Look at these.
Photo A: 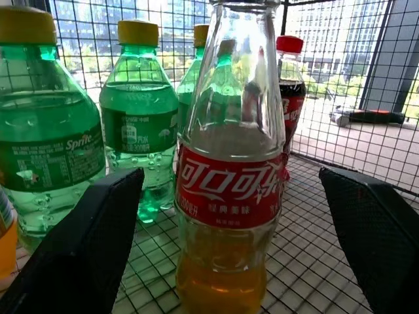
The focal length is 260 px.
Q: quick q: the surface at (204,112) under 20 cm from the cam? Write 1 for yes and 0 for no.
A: 1
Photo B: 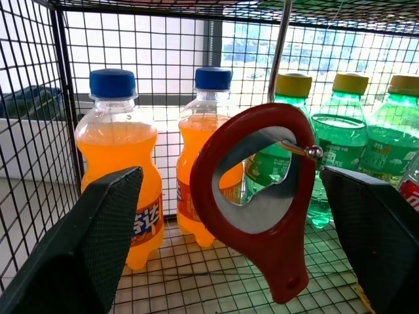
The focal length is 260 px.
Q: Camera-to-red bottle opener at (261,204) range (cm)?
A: 10.4 cm
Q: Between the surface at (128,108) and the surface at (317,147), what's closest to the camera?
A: The surface at (317,147)
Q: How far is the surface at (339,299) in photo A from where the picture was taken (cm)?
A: 16.2 cm
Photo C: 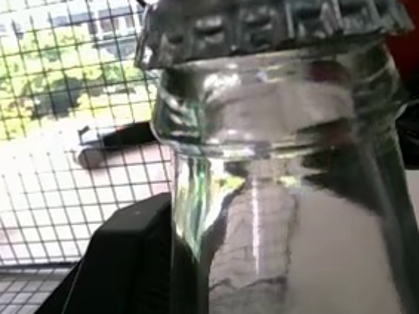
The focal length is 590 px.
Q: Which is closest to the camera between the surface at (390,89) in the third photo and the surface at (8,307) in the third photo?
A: The surface at (390,89) in the third photo
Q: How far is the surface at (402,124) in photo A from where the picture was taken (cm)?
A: 55.5 cm
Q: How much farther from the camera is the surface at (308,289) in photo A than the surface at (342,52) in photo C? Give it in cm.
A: 9.6 cm
